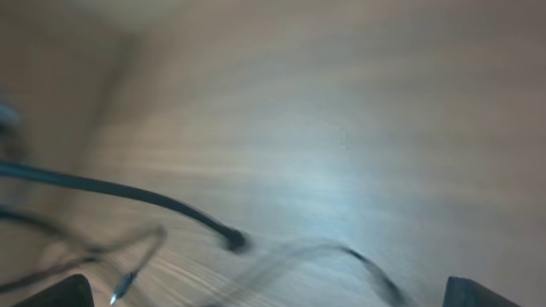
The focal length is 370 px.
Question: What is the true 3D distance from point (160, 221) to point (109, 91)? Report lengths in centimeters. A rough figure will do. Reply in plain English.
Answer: I'd say 53 centimetres.

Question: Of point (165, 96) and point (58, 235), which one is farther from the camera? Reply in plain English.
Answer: It would be point (58, 235).

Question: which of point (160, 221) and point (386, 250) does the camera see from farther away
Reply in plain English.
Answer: The more distant is point (160, 221).

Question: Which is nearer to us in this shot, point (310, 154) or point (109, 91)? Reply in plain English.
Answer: The closer one is point (310, 154).

